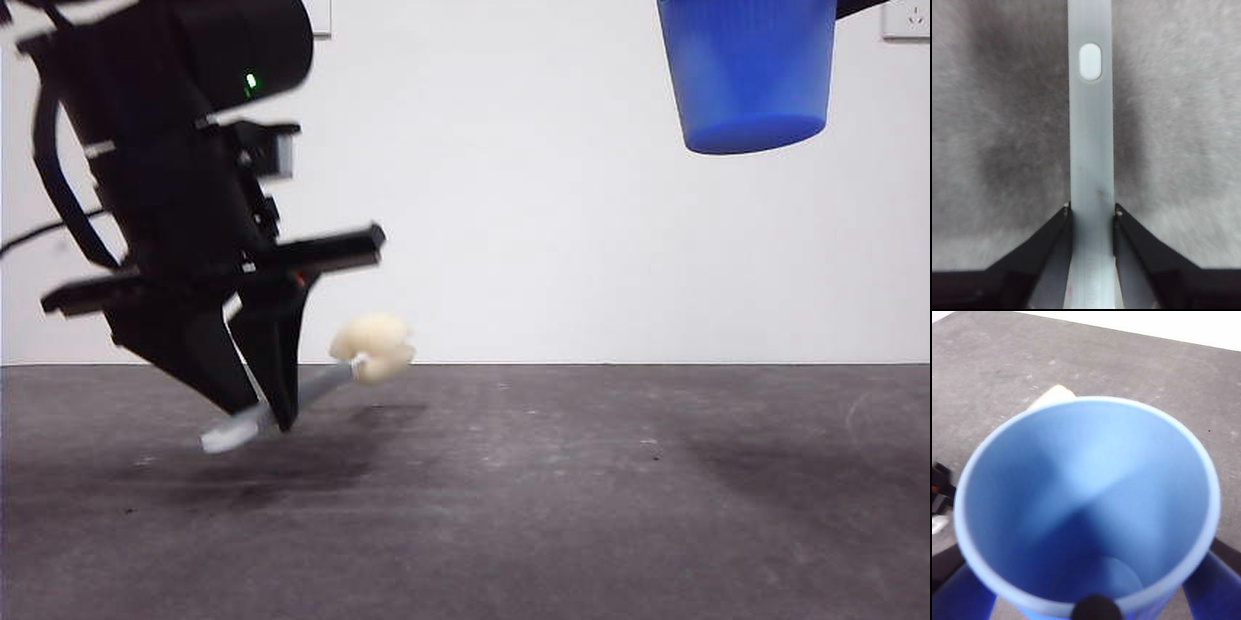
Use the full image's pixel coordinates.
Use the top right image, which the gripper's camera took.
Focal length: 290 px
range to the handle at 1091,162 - 11.8 cm.
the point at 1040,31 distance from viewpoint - 18.5 cm.
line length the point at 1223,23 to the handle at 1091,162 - 16.0 cm.
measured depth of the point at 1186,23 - 20.1 cm.
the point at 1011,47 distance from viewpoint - 18.1 cm.
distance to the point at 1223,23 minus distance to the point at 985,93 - 3.0 cm.
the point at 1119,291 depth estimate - 16.9 cm.
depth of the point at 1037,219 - 17.0 cm.
